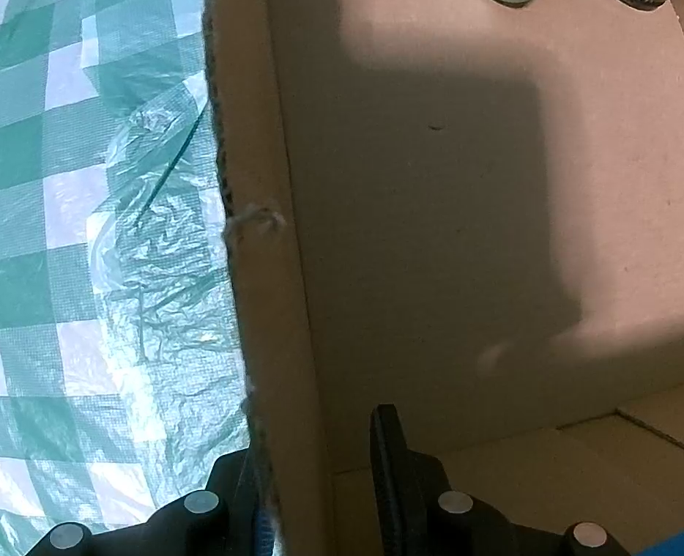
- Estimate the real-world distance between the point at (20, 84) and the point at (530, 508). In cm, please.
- 25.5 cm
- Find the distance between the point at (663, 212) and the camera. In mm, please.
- 168 mm
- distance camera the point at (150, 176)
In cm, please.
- 15.4 cm
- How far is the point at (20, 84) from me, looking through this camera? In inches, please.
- 5.9 in
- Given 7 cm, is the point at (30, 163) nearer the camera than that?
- No
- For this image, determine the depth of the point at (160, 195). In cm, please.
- 15.5 cm
